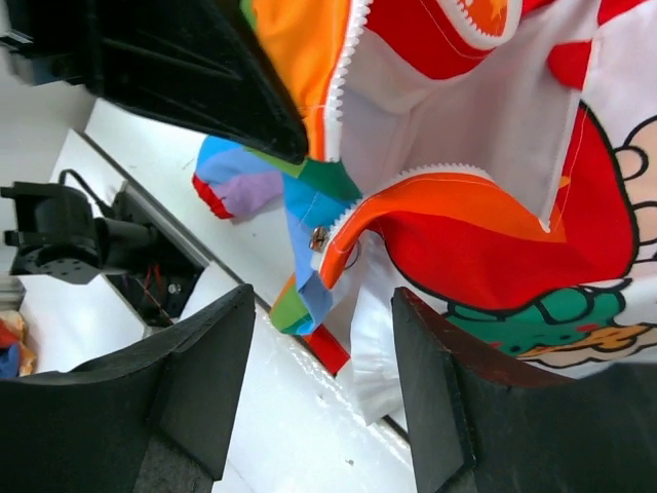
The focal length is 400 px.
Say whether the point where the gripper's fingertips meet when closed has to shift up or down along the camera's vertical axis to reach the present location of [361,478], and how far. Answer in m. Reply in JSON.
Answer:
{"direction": "down", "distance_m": 0.164}

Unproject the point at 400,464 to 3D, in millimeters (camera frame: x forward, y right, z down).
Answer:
(296, 47, 164)

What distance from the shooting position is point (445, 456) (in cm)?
7.7

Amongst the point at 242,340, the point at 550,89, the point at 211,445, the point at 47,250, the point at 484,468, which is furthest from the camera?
the point at 47,250

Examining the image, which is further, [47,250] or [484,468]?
[47,250]

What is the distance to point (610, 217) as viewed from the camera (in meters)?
0.235

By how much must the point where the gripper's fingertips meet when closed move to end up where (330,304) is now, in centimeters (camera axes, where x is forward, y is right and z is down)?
(7.5, 0.2, 1.5)

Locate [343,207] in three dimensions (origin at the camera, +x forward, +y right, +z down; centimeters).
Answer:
(18.1, 0.3, -1.6)

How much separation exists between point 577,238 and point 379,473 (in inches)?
8.69

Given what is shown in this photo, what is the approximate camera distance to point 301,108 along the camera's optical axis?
0.491 ft

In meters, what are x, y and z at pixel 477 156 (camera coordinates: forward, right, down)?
(0.295, 0.103, -0.064)

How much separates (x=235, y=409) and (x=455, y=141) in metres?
0.253

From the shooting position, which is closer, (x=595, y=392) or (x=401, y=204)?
(x=595, y=392)

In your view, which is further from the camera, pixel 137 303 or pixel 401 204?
pixel 137 303

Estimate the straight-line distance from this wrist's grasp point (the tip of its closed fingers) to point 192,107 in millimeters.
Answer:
89

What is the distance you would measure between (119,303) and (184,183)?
18.4 centimetres

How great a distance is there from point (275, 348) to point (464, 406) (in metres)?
0.323

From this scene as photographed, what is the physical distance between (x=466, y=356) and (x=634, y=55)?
10.16 inches

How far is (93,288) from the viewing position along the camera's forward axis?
55.2cm

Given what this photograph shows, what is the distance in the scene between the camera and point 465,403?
0.211 ft

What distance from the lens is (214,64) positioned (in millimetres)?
145

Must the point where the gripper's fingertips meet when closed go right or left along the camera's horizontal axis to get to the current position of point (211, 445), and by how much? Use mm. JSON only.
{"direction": "left", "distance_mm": 26}

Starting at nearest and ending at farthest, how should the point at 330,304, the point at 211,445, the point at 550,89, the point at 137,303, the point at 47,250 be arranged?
the point at 211,445
the point at 330,304
the point at 550,89
the point at 47,250
the point at 137,303

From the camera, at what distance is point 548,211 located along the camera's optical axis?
260 millimetres

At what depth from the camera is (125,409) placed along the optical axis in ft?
0.198

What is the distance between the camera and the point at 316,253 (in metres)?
0.188

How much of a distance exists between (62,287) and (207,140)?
38.0 cm
